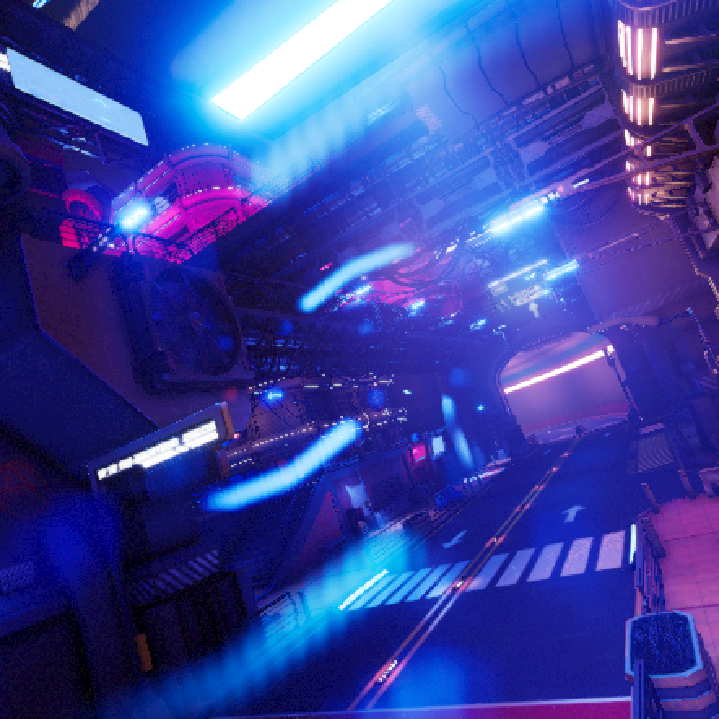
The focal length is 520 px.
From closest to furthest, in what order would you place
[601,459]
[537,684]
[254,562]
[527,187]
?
[537,684] < [527,187] < [254,562] < [601,459]

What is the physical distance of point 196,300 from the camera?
1754 centimetres

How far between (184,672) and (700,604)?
43.9 feet

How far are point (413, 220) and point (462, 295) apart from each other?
1373 inches

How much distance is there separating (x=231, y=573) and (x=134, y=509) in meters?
4.09

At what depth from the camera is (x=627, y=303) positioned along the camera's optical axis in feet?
89.4

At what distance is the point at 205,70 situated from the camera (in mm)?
1187

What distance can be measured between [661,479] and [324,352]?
671 inches

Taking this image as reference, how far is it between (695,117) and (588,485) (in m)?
25.9

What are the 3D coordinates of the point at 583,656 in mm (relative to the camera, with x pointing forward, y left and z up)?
(11142, -4583, -6150)

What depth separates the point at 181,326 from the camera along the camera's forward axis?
16.4 meters

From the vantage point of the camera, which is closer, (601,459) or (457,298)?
(601,459)

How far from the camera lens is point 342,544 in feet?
108

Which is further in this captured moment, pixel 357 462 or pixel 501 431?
pixel 501 431

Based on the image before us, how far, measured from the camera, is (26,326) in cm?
1308

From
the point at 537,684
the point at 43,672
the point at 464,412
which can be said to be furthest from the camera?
the point at 464,412

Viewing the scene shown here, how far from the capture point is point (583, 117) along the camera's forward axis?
23169mm

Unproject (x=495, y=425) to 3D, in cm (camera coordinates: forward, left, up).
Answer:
(5871, -1477, -729)

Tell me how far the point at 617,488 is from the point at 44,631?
24404 millimetres

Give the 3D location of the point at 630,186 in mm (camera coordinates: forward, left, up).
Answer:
(12259, -6094, 3932)

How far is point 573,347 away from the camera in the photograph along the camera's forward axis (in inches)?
2992

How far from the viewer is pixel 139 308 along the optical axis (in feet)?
48.7

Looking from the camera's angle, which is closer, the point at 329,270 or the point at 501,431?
the point at 329,270
